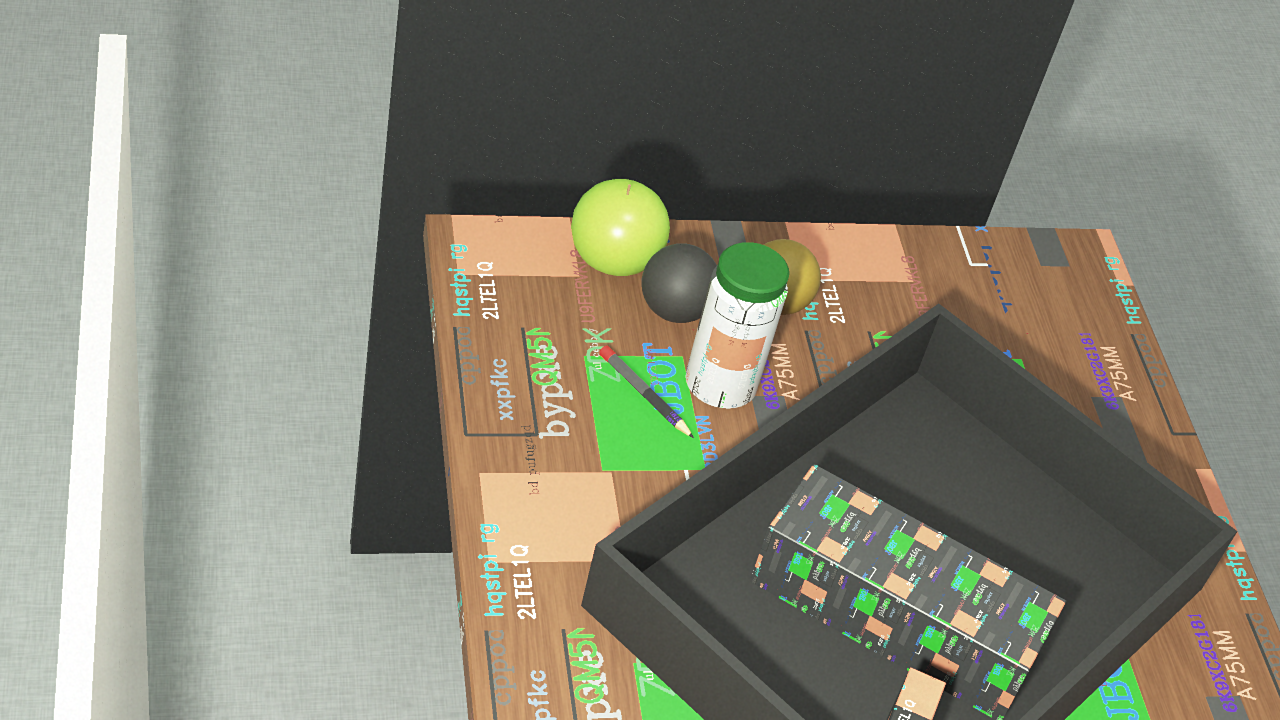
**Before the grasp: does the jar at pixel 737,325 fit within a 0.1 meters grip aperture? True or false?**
True

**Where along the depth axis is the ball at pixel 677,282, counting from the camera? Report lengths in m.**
Maybe 1.63 meters.

